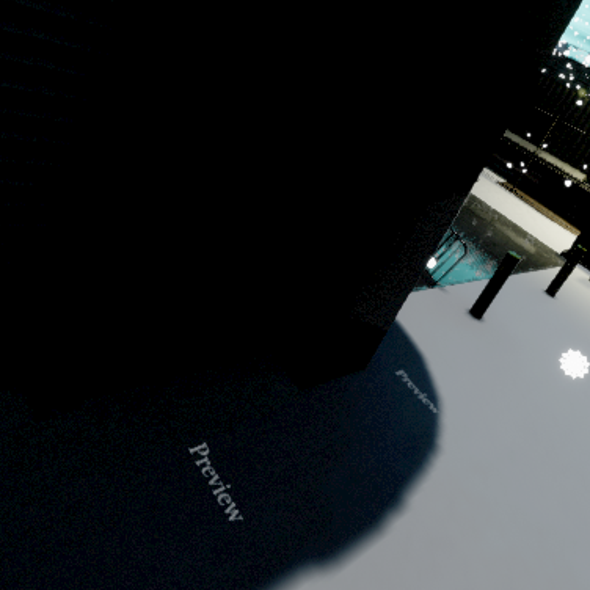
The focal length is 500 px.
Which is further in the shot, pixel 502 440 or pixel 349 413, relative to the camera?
pixel 502 440

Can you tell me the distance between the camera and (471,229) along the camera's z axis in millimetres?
11515

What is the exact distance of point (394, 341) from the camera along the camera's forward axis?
6.21 m

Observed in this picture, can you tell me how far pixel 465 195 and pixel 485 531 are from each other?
289cm

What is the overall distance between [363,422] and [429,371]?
1471mm

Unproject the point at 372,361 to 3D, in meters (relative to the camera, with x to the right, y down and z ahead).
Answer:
(0.90, 0.72, 5.72)

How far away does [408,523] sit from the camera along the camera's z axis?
4189 millimetres

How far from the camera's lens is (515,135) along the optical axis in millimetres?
18112

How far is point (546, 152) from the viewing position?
56.8 ft

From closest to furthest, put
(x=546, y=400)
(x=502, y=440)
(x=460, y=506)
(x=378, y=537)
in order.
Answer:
(x=378, y=537) < (x=460, y=506) < (x=502, y=440) < (x=546, y=400)

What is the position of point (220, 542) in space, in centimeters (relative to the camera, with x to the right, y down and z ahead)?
(-44, 155, 357)

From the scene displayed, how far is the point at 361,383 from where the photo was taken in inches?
210

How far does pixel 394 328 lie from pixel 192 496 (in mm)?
3464

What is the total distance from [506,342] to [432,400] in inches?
97.5

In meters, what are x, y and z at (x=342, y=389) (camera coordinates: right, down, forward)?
(0.51, 0.92, 5.15)

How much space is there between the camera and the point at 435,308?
735 centimetres

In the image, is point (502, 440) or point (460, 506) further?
point (502, 440)

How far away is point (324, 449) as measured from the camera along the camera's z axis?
4470mm

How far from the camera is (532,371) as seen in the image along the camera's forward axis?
695cm

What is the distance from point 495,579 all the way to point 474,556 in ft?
0.67

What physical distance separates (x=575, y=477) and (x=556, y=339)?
3.30 metres

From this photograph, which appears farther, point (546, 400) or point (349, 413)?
point (546, 400)

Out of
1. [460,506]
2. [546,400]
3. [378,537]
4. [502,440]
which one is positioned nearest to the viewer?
[378,537]
